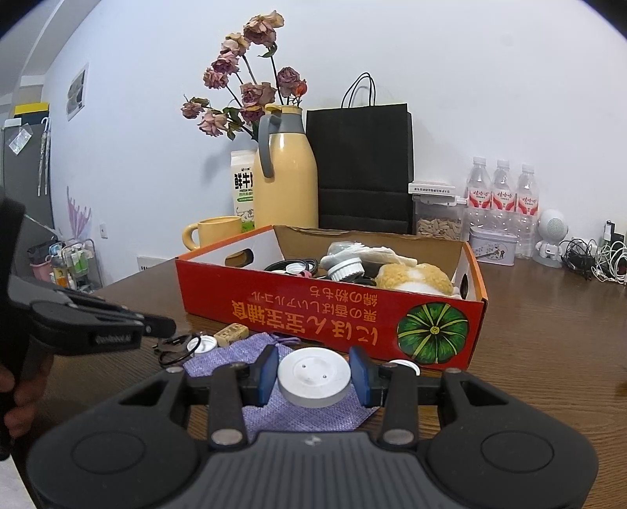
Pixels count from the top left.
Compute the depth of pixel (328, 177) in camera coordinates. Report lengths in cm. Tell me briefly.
65.8 centimetres from the camera.
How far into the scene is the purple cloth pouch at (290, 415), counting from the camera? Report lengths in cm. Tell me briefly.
18.7 centimetres, roughly.
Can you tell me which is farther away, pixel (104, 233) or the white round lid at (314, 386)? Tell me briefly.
Pixel (104, 233) is the farther one.
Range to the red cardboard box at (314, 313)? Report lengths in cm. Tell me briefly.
Roughly 26.0 centimetres from the viewpoint.
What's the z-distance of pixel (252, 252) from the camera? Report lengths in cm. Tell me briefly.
Somewhere near 45.1 centimetres.
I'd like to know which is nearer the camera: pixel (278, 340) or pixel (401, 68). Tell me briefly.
Pixel (278, 340), by the look of it.
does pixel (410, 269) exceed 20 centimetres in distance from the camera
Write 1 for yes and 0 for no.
1
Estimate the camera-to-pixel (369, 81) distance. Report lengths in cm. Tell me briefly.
Around 57.5 centimetres.
